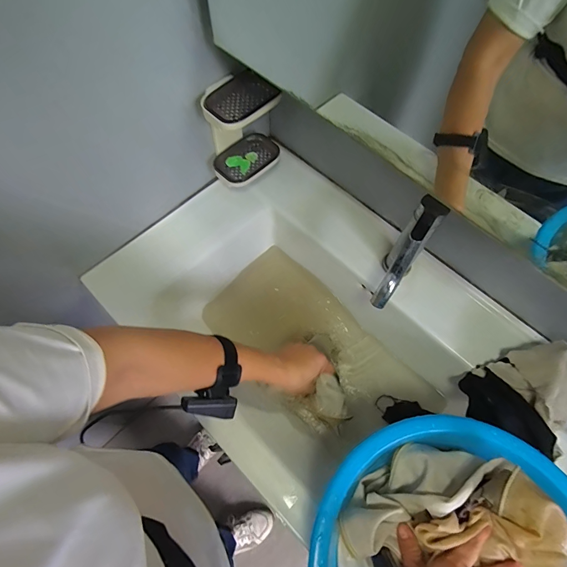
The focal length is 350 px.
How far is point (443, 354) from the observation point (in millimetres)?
632

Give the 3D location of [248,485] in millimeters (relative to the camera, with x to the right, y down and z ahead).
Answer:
(-126, 721, 1239)

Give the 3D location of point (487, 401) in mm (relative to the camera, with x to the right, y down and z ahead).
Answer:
(304, 176, 518)

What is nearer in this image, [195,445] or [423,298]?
[423,298]

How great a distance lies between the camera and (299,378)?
0.525 metres

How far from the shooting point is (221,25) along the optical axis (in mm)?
509

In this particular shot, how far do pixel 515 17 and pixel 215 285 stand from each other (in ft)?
2.222

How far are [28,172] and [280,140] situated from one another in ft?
1.566

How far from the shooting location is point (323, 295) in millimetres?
719

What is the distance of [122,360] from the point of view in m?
0.358

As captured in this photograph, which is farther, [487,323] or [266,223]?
[266,223]

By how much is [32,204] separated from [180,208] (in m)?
0.254

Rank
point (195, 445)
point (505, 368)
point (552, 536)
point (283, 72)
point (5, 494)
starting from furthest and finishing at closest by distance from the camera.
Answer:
point (195, 445) → point (283, 72) → point (505, 368) → point (552, 536) → point (5, 494)

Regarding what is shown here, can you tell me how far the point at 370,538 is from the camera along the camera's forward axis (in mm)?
382

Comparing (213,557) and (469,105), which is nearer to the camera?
(213,557)

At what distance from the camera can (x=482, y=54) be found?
578 mm

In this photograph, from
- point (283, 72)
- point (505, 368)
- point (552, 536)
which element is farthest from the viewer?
point (283, 72)

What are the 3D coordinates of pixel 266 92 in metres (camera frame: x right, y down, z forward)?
(-0.027, -0.309, 0.562)

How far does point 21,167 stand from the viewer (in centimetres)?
47.0

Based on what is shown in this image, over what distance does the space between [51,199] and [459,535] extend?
707 millimetres

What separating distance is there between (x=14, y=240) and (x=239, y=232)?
0.379 meters

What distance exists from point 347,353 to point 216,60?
57.6 centimetres

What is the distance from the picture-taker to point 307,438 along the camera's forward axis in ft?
2.099
